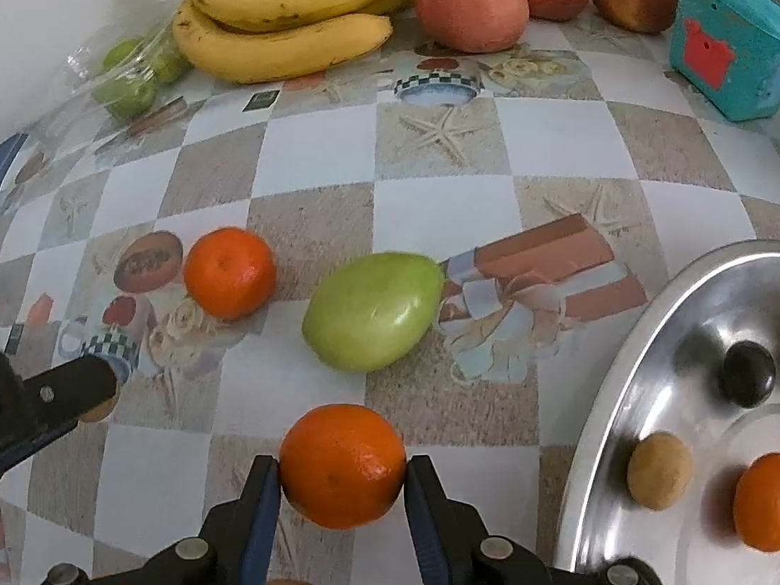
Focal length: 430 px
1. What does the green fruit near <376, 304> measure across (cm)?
3.7
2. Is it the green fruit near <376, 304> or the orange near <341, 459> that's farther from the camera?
green fruit
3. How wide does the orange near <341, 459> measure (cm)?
3.5
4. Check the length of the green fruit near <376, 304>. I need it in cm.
5.3
